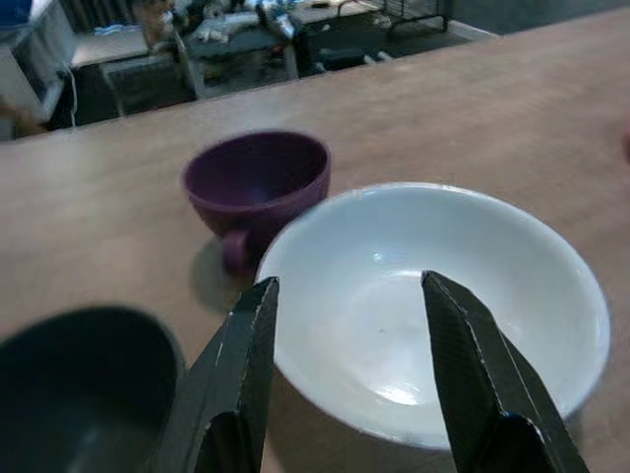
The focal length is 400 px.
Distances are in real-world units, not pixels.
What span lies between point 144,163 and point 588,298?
1.295ft

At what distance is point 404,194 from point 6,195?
378 millimetres

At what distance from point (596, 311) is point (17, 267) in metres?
0.370

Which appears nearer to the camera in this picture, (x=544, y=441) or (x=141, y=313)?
(x=544, y=441)

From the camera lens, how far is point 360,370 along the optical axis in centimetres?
20.0

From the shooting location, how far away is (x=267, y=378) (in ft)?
0.272

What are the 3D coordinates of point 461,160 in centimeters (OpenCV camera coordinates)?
(12.9, -6.8, 36.1)

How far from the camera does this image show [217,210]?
226mm

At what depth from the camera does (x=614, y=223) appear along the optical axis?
27.8 cm

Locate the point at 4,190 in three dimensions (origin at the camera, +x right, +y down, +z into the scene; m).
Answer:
(-0.307, -0.044, 0.387)

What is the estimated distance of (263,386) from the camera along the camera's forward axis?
7.9cm

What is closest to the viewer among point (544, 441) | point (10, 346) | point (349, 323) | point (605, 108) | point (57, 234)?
point (544, 441)

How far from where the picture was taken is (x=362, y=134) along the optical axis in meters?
0.414

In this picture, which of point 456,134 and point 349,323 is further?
point 456,134

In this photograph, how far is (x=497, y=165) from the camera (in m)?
0.350

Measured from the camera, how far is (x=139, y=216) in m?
0.339

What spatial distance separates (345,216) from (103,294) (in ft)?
0.565

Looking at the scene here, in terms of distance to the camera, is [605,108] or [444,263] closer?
[444,263]

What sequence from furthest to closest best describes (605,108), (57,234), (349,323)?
(605,108) > (57,234) > (349,323)

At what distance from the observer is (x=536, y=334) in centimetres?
19.1

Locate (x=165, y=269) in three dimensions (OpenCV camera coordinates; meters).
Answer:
(-0.109, 0.024, 0.283)

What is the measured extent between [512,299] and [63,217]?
0.358 m

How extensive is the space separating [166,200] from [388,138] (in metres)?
0.222
